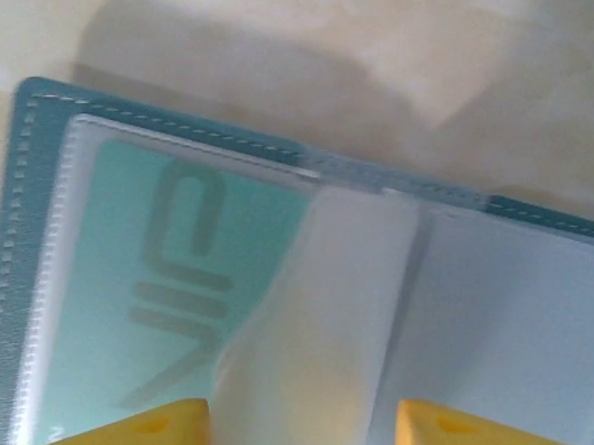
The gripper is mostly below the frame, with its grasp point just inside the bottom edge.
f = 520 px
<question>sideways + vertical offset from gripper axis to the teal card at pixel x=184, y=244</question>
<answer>The gripper should go 0.025 m left and 0.023 m up.</answer>
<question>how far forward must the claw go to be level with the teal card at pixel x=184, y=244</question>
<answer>0.028 m or so.</answer>
